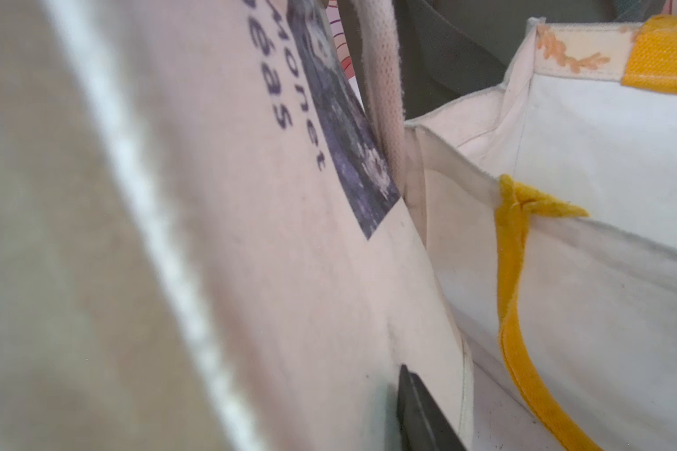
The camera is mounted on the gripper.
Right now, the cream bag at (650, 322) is 12.9 cm from the gripper tips.
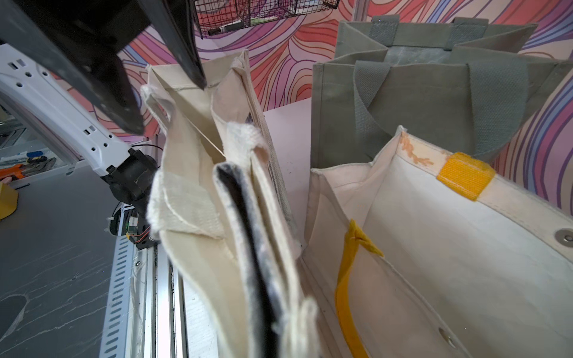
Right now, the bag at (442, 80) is 28.7 cm from the gripper tips.
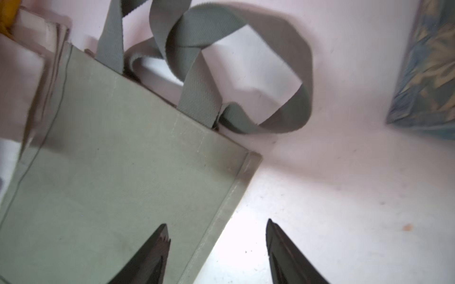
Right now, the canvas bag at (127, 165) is 14.1 cm from the gripper tips.
